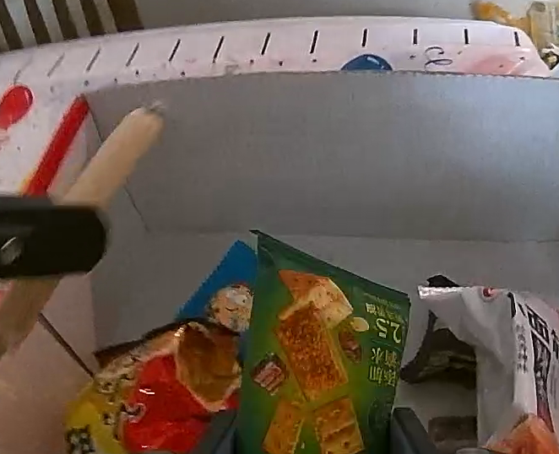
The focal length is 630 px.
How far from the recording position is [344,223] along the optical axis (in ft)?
1.08

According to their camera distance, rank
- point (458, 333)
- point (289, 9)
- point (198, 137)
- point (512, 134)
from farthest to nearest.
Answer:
point (289, 9), point (198, 137), point (512, 134), point (458, 333)

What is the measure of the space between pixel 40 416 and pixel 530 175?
9.76 inches

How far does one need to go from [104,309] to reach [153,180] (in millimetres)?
73

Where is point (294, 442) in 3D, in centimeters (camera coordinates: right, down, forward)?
(0.3, 4.3, 12.2)

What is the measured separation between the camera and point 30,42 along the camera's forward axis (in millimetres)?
898

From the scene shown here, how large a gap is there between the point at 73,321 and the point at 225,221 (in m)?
0.10

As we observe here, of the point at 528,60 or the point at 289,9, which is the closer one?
the point at 528,60

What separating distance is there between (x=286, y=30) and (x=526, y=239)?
10.39 inches

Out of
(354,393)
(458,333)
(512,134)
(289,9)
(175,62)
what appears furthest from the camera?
(289,9)

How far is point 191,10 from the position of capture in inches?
47.82

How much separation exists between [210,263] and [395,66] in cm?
19.1

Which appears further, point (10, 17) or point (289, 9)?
point (289, 9)

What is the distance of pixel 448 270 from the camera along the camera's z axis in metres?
0.31

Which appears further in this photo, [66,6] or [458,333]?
[66,6]

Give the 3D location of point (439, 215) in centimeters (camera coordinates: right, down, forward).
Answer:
(8.0, -0.6, 31.1)

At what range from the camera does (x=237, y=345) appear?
25.0cm

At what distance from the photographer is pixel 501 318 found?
21.7 cm

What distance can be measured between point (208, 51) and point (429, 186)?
0.828 feet

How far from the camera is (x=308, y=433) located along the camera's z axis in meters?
0.12

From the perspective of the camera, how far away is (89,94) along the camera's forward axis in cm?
29.4

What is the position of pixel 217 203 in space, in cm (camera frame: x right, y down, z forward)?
(-3.3, -1.3, 33.8)

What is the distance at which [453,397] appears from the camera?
26.6 cm
